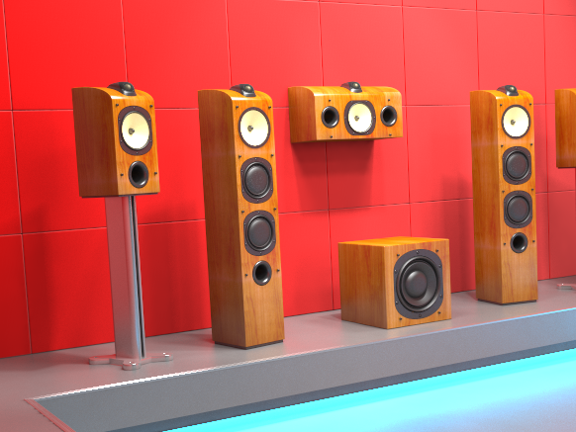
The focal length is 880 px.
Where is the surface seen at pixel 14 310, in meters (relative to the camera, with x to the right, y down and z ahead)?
(-1.12, 0.39, 3.54)

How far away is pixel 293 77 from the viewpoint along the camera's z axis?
13.8ft

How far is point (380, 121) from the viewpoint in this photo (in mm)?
4184

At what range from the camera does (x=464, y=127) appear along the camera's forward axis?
4.76 metres

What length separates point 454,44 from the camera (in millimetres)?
4710

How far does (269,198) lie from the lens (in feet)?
11.6

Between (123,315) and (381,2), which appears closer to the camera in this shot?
(123,315)

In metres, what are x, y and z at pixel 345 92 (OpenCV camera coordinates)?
(0.27, -0.57, 4.10)

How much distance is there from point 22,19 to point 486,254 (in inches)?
94.5

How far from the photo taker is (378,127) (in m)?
4.18

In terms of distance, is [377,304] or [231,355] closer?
[231,355]

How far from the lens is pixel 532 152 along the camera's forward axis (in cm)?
426

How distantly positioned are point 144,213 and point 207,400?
40.8 inches

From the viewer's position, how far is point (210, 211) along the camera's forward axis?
11.7 feet

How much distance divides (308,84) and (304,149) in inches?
12.3

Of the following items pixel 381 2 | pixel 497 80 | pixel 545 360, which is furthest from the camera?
pixel 497 80

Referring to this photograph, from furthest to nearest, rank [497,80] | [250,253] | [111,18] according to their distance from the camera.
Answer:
[497,80]
[111,18]
[250,253]

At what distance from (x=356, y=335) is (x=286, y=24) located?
153 cm

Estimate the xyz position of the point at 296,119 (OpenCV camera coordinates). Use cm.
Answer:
(4, -45, 414)

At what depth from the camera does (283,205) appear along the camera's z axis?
4.19 metres

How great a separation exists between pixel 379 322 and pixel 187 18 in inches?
62.4

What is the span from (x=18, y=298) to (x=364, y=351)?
1424 mm

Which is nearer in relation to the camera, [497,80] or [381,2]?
[381,2]
